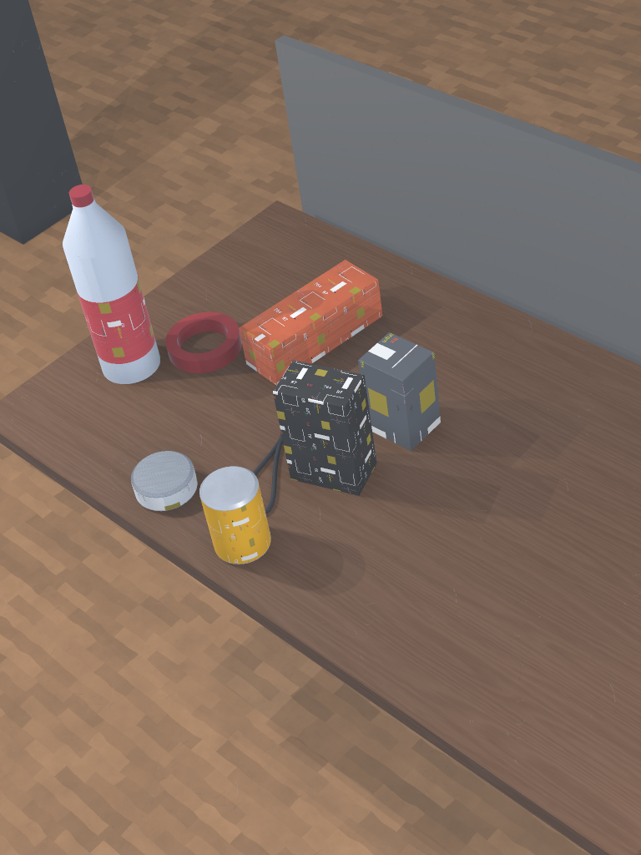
1. Tell me if the can at (164, 481) is nearer to the camera than 4 m.
[A] No
[B] Yes
B
2. What's the as-the-crow-flies distance from the can at (164, 481) to the bottle at (109, 290)?
[A] 0.28 m
[B] 0.59 m
[C] 0.07 m
[D] 0.14 m
A
3. Checking: how far is the box at (401, 390) from my camera right now?
[A] 3.90 m
[B] 1.79 m
B
4. the camera and the spot at pixel (339, 790) less than 4 m apart?
[A] Yes
[B] No
A
5. Relative to the camera, is the spot at pixel (142, 486) nearer than the spot at pixel (131, 128)?
[A] Yes
[B] No
A
6. What distance separates the bottle at (109, 290) from the camera?
[A] 1.92 m
[B] 1.23 m
[C] 0.79 m
A
